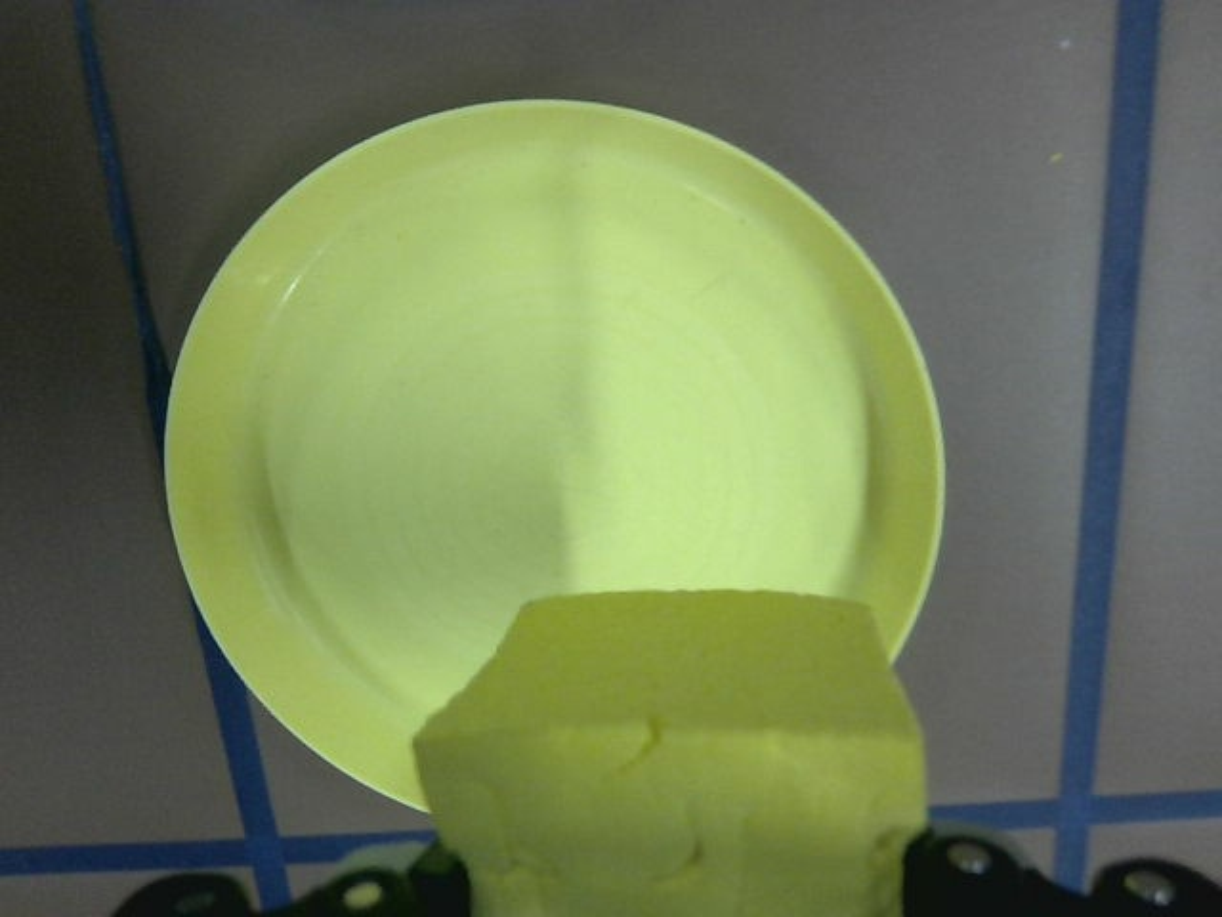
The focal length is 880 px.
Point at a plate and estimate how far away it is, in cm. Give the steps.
Position in the image: (556, 440)
Edge pixels: (178, 541), (900, 309)
Size in the image = sqrt((900 - 178)^2 + (541 - 309)^2) = 758 px
True size ≈ 19.7 cm
Distance from the camera = focal length * true size / size in the image = 880 * 19.7 / 758 = 22.9 cm
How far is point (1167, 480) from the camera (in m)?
0.250
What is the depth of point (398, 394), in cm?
23.5
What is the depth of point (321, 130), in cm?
21.7
